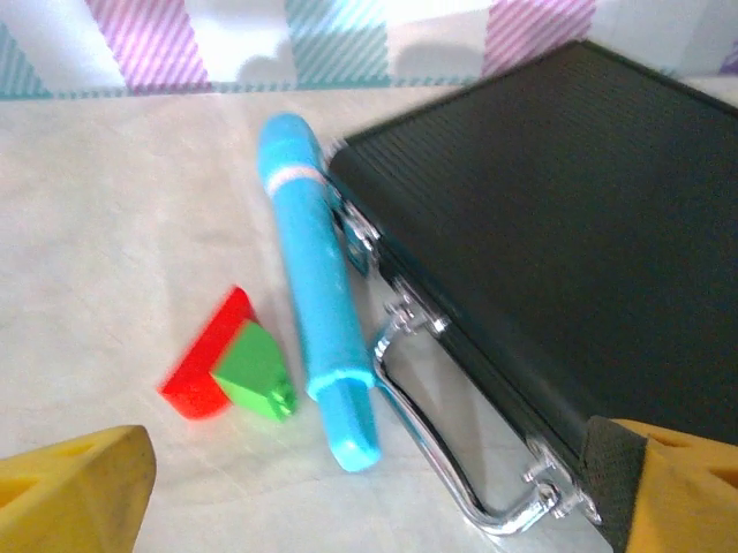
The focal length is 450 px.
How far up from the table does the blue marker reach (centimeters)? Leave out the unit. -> 4.3
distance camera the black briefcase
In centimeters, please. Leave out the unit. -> 19.9
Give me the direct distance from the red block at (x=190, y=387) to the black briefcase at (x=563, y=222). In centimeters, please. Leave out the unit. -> 18.1
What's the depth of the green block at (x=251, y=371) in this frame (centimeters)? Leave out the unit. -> 20.4
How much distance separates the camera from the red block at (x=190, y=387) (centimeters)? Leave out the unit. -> 20.3
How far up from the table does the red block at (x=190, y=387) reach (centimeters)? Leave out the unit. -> 3.2
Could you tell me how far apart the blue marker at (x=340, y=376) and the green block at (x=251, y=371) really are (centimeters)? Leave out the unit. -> 4.0
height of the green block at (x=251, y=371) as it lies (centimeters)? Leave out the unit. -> 3.1
